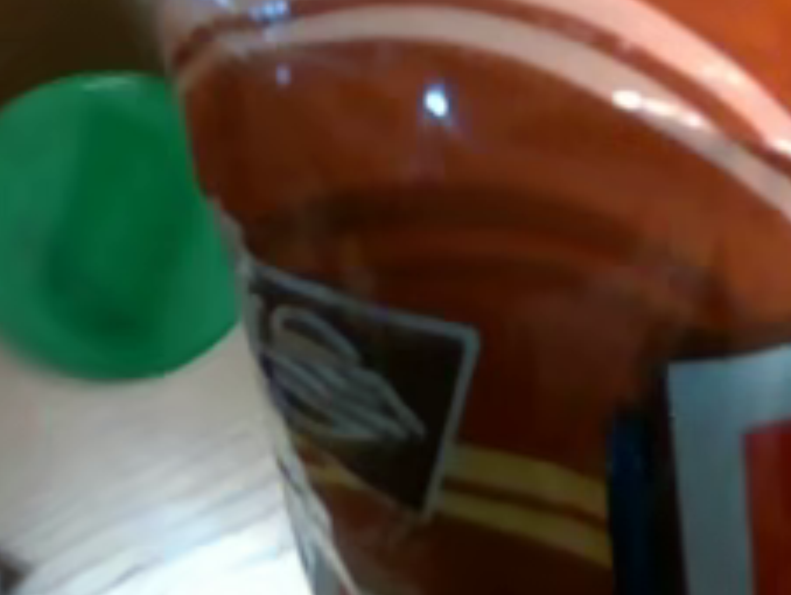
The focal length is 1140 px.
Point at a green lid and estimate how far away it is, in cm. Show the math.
Location: (92, 253)
Edges: (34, 93), (135, 376)
Apparent span = sqrt((135 - 34)**2 + (376 - 93)**2) = 300 px
True span ~ 6.3 cm
Distance = focal length * true span / apparent span = 1140 * 6.3 / 300 = 23.9 cm
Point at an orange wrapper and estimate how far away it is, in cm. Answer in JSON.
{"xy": [628, 271], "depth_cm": 6.4}
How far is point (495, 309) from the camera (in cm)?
6.4
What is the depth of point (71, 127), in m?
0.234
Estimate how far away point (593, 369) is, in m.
0.064
